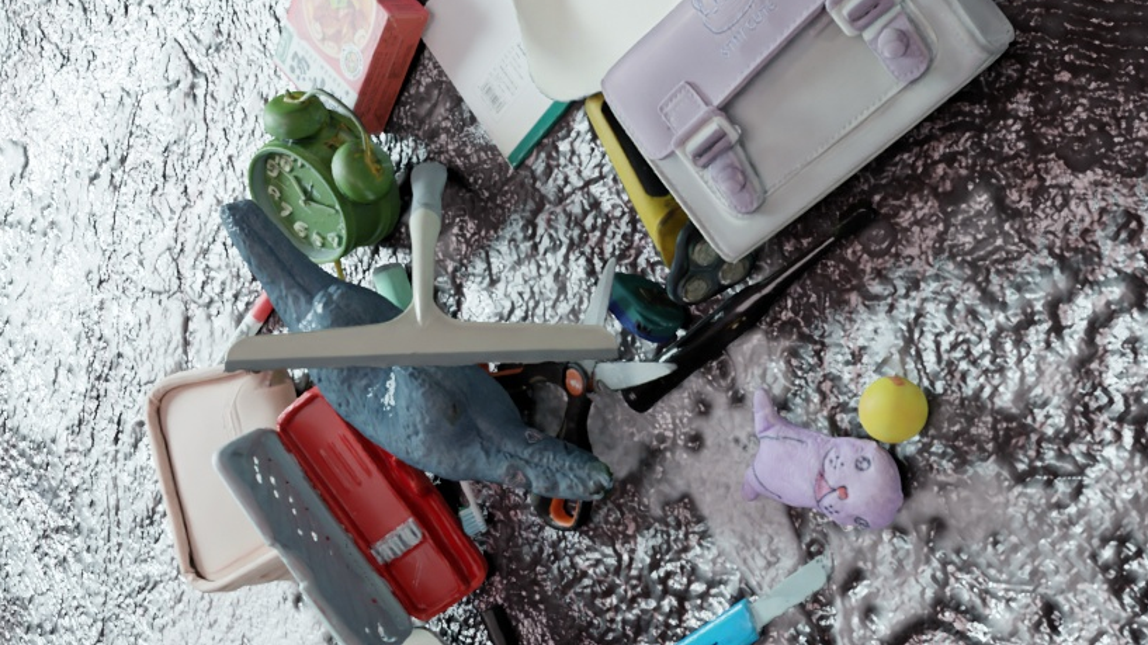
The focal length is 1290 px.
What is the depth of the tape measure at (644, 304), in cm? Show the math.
Edges: (609, 291), (688, 325)
Actual size across the line of sight: about 5.7 cm
Size in pixels = sqrt((688 - 609)^2 + (325 - 291)^2) = 86 px
Depth = focal length * actual size / size in pixels = 1290 * 5.7 / 86 = 85.5 cm
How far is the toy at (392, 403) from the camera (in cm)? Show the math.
Edges: (221, 210), (604, 494)
Actual size across the line of sight: about 34.0 cm
Size in pixels = sqrt((604 - 221)^2 + (494 - 210)^2) = 477 px
Depth = focal length * actual size / size in pixels = 1290 * 34.0 / 477 = 91.9 cm
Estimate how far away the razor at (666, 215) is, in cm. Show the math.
Edges: (584, 108), (748, 276)
Actual size across the line of sight: about 15.3 cm
Size in pixels = sqrt((748 - 584)^2 + (276 - 108)^2) = 235 px
Depth = focal length * actual size / size in pixels = 1290 * 15.3 / 235 = 84.0 cm
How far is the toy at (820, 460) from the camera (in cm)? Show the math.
Edges: (757, 447), (903, 491)
Actual size across the line of sight: about 9.5 cm
Size in pixels = sqrt((903 - 757)^2 + (491 - 447)^2) = 152 px
Depth = focal length * actual size / size in pixels = 1290 * 9.5 / 152 = 80.6 cm
